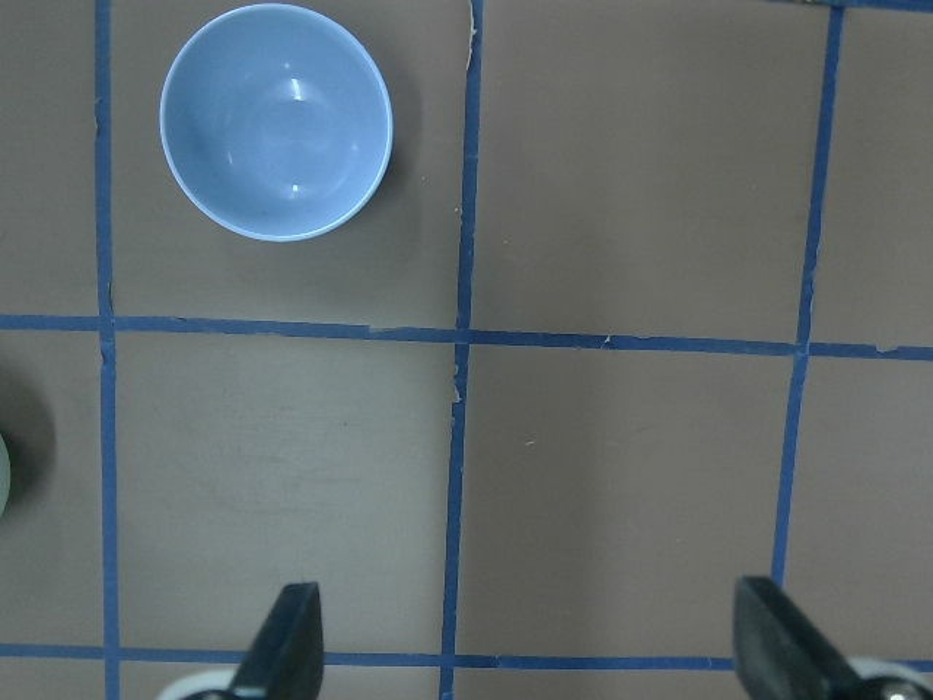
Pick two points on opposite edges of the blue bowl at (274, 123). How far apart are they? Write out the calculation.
Real span ≈ 13.5 cm
Opposite edges: (159, 122), (392, 122)
Span in the image = 392 − 159 = 233 px
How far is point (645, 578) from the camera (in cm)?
49.6
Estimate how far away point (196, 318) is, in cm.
46.1
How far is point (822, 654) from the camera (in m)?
0.113
